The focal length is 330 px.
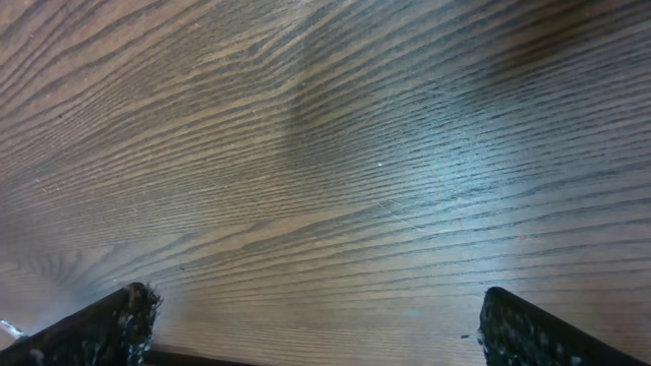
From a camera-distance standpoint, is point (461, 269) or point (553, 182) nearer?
point (553, 182)

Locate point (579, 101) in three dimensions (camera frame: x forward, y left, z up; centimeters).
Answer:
(11.0, -8.6, 2.7)

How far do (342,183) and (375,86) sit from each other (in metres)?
0.05

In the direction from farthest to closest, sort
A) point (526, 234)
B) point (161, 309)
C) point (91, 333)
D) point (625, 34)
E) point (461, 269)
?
point (161, 309) → point (461, 269) → point (526, 234) → point (625, 34) → point (91, 333)

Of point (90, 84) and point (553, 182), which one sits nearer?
point (553, 182)

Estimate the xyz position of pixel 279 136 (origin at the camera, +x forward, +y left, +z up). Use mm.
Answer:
(161, 21, 22)

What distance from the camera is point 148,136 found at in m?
0.19

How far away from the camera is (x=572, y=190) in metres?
0.13

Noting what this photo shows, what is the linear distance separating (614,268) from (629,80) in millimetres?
90

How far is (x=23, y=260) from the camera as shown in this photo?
0.42m

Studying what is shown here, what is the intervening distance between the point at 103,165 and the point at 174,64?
0.385ft

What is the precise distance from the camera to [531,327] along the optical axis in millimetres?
75

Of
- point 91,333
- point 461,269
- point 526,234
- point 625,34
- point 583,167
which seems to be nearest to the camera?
point 91,333

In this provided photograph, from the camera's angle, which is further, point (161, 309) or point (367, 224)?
point (161, 309)

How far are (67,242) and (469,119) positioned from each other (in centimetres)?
38.9

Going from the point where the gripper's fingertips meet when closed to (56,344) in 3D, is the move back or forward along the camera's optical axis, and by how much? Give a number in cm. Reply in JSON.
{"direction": "back", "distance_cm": 3.4}

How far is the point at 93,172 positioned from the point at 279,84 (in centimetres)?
17.7

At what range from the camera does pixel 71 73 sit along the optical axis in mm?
180

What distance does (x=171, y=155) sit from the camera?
19.5 centimetres

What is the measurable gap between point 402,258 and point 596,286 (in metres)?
0.09

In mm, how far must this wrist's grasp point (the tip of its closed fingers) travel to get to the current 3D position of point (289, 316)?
198

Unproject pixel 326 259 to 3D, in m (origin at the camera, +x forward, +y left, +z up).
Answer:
(0.210, -0.002, -0.050)

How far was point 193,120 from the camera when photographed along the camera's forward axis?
17.2 cm

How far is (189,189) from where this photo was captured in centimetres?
21.0

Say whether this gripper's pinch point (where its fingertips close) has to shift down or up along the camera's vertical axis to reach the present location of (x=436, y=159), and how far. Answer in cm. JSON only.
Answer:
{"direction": "up", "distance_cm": 4.4}

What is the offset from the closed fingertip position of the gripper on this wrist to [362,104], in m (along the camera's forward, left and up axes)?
(0.041, -0.017, 0.067)

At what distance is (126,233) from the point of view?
0.28 metres
